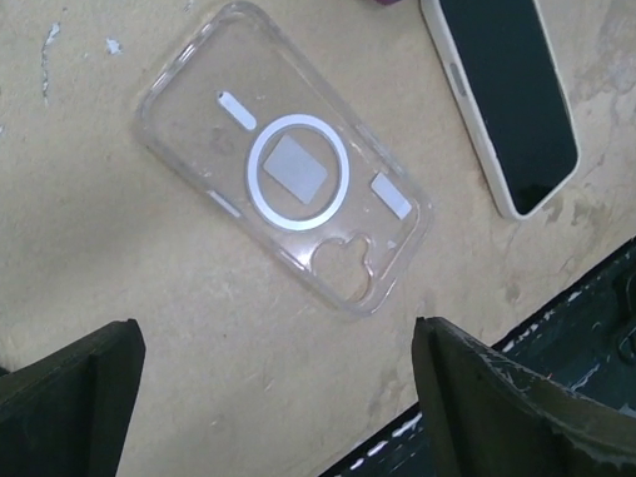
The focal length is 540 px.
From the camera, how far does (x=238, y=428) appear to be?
256mm

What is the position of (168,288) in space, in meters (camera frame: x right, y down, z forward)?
(-0.065, 0.022, 0.230)

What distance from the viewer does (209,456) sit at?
250mm

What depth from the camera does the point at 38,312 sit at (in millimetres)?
205

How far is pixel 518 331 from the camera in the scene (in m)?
0.36

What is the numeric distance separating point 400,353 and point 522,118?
0.502 ft

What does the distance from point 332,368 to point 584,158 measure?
9.05 inches

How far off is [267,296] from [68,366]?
0.15 meters

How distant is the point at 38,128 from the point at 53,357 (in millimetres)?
121

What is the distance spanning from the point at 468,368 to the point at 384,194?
18.3 centimetres

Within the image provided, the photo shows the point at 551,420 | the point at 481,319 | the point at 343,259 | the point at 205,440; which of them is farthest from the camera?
the point at 481,319

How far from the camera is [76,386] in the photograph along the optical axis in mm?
103

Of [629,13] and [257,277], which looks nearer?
[257,277]

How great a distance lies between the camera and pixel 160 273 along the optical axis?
228 mm

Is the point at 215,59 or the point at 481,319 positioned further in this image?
the point at 481,319

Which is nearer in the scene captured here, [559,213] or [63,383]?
[63,383]

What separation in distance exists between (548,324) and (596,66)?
177 millimetres

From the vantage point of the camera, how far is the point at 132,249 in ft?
0.72

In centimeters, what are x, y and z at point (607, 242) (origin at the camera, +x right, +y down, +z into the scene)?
(21.1, 0.3, 39.4)

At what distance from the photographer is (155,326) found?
9.02 inches

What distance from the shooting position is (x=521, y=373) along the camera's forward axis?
102 mm

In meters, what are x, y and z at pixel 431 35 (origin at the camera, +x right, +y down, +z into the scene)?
(0.059, -0.106, 0.282)

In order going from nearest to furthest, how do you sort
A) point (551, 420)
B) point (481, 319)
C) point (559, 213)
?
point (551, 420) < point (481, 319) < point (559, 213)
